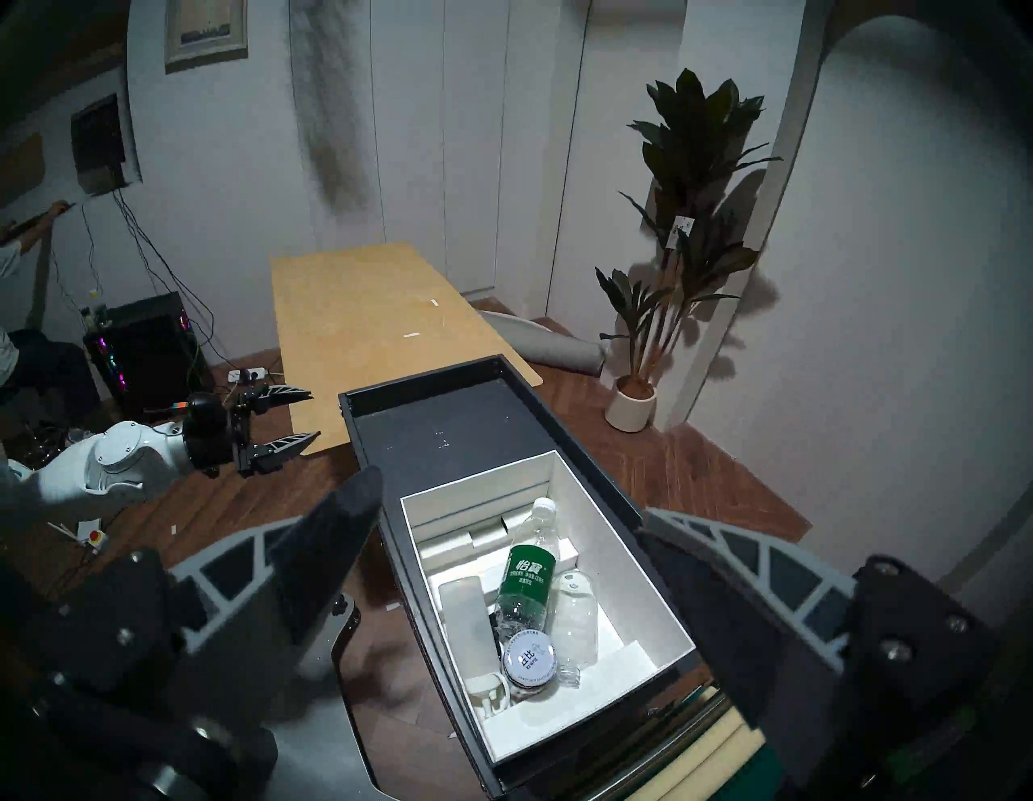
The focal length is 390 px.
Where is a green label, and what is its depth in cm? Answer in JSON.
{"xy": [529, 568], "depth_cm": 46.3}
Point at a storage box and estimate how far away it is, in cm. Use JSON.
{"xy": [643, 638], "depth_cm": 43.5}
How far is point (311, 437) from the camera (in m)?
0.523
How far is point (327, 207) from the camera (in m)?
2.112
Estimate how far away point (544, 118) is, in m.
2.066
